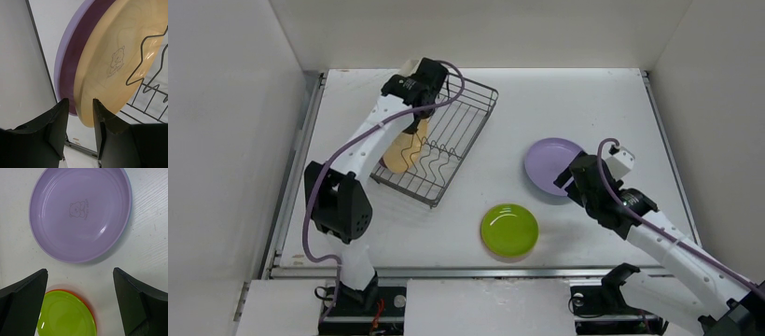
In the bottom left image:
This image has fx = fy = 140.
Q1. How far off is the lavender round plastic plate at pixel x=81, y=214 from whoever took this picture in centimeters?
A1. ~26.5cm.

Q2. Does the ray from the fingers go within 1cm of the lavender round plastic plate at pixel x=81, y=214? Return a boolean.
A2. False

